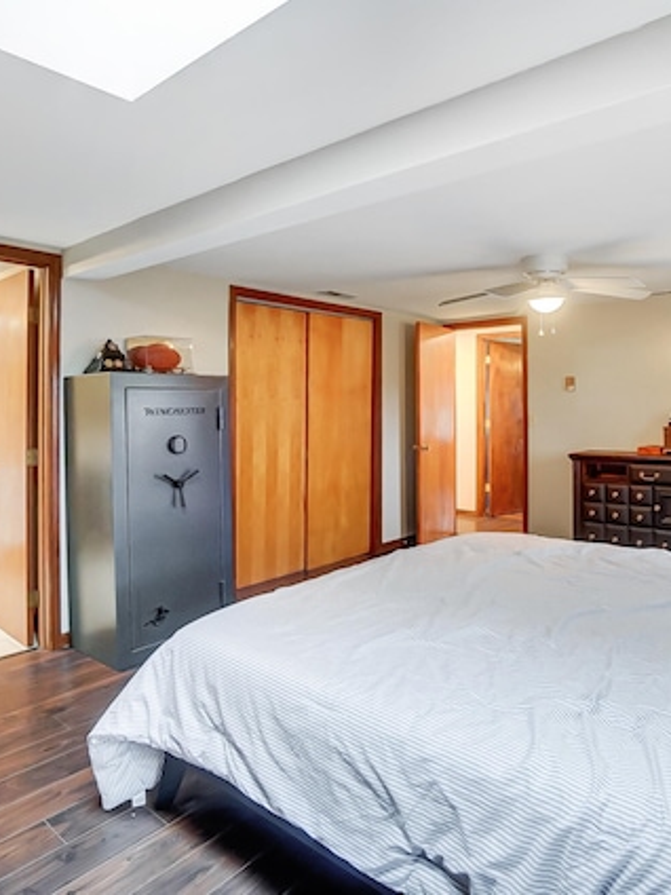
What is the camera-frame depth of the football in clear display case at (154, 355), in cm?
354.1
